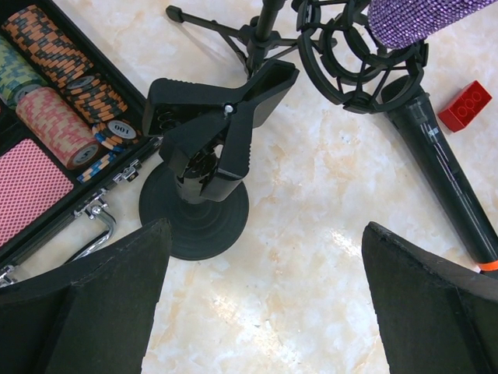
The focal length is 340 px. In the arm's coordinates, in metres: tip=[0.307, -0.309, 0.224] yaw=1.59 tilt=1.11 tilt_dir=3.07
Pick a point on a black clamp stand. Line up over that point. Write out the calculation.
Black clamp stand: pixel (216, 144)
Going straight down, the gripper lands at: (229, 251)
Error right in the image ≈ -0.022 m
Error up in the image ≈ 0.035 m
Image right, in the arm's axes = (cos(yaw), sin(yaw)) = (cos(1.59), sin(1.59)) = (-0.019, 1.000)
Image up, in the arm's axes = (-sin(yaw), cos(yaw)) = (-1.000, -0.019)
Move = error right × image right + error up × image up = -0.022 × (-0.019, 1.000) + 0.035 × (-1.000, -0.019) = (-0.035, -0.023) m
New position = tip + move = (0.307, -0.309) + (-0.035, -0.023) = (0.272, -0.332) m
Length of the move = √((-0.035)² + (-0.023)²) = 0.042 m
Lined up before moving (within 0.02 m)? 0.042 ≥ 0.02, so no
